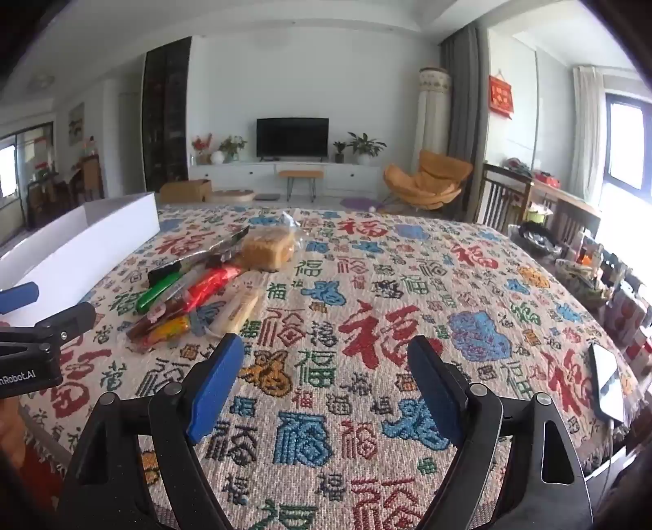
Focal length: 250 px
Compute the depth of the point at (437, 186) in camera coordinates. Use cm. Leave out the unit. 194.9
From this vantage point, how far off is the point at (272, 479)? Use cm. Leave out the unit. 13.4
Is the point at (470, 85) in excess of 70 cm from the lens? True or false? True.
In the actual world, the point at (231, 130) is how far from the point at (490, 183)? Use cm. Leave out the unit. 295.0
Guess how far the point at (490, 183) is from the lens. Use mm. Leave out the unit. 1900
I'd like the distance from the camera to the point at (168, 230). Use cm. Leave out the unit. 54.0
